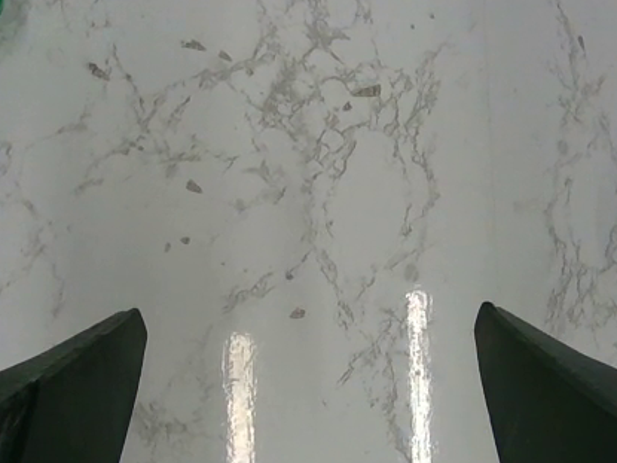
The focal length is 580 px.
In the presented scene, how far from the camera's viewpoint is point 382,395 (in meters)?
0.397

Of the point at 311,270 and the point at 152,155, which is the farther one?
the point at 311,270

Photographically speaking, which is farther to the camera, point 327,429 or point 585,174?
point 585,174

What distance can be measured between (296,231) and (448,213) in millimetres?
126

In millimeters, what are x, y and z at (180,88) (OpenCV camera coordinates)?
(-80, -89, 366)

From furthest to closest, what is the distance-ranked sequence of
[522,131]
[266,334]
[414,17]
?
[522,131], [414,17], [266,334]

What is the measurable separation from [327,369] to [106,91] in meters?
0.222

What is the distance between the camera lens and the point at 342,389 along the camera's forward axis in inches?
15.16

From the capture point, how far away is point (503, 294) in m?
0.451

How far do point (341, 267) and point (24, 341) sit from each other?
198 mm

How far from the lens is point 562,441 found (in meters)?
0.096

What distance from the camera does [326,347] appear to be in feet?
1.259

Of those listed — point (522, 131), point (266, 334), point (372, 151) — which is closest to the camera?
point (266, 334)

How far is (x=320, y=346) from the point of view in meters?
0.382

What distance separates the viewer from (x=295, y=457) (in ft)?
1.198

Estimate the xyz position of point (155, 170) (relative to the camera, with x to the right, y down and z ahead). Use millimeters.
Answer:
(-92, -37, 353)

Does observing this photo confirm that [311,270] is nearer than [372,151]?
Yes

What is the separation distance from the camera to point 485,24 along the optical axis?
479 mm

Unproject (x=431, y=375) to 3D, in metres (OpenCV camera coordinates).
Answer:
(0.089, 0.104, 0.415)

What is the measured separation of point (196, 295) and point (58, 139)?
12.0cm

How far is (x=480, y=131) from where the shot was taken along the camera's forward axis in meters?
0.462

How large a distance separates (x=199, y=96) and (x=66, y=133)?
8.4 cm

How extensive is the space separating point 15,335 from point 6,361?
0.045ft
